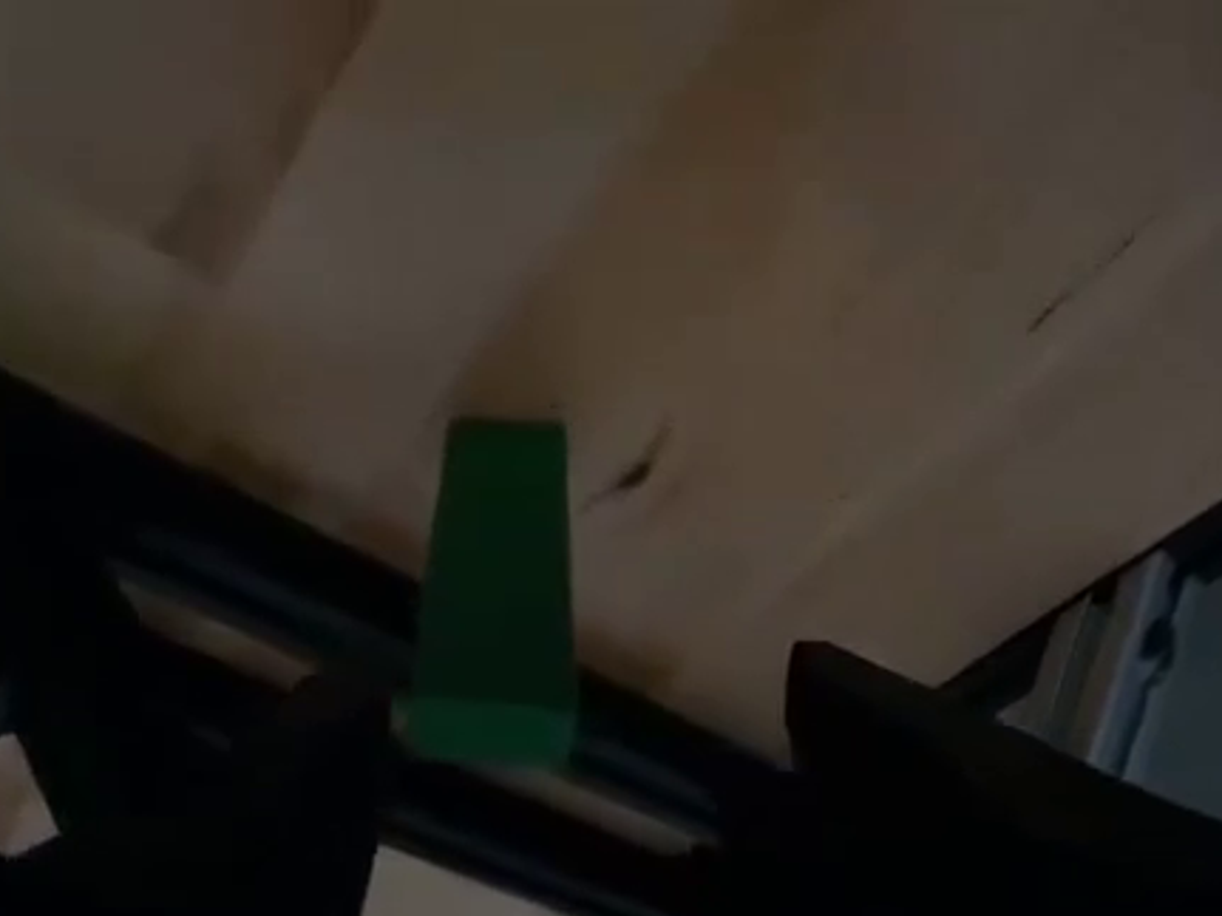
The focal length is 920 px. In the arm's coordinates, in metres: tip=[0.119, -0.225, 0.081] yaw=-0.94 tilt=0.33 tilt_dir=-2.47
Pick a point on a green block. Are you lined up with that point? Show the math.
Green block: at (489, 707)
Spot straight below the gripper: (556, 340)
Offset right in the image ≈ -0.013 m
Offset up in the image ≈ -0.019 m
Image right, in the arm's axes = (cos(yaw), sin(yaw)) = (cos(-0.94), sin(-0.94)) = (0.590, -0.808)
Image up, in the arm's axes = (-sin(yaw), cos(yaw)) = (0.808, 0.590)
Move = offset right × image right + offset up × image up = -0.013 × (0.590, -0.808) + (-0.019) × (0.808, 0.590) = (-0.023, -0.001) m
Target = tip + move = (0.119, -0.225) + (-0.023, -0.001) = (0.096, -0.226) m
Length of the move = √((-0.023)² + (-0.001)²) = 0.023 m
Lined up (within 0.02 m)? 0.023 ≥ 0.02, so no
